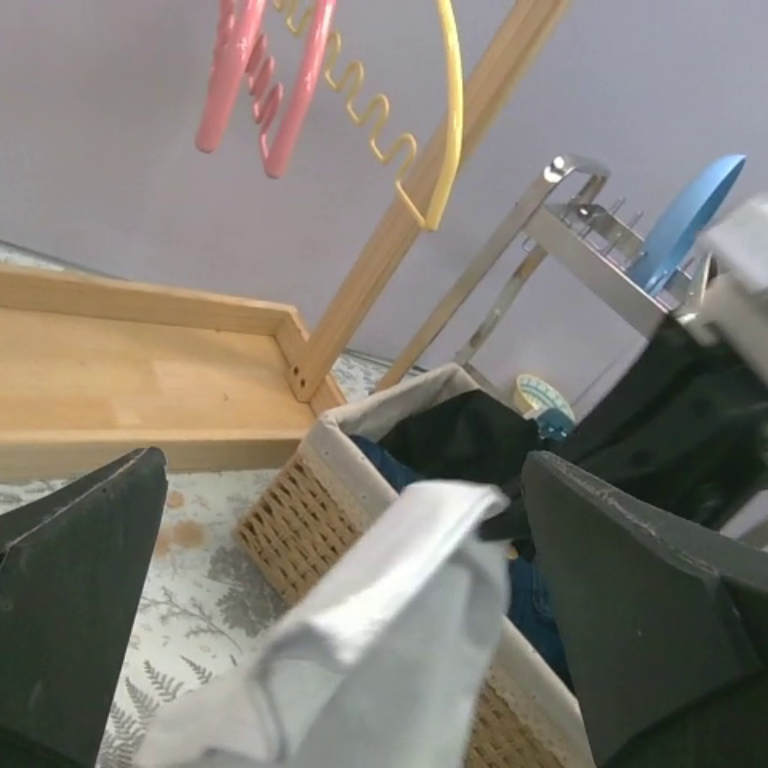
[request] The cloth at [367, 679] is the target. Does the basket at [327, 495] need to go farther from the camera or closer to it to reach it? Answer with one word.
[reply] closer
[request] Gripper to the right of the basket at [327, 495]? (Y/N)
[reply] Y
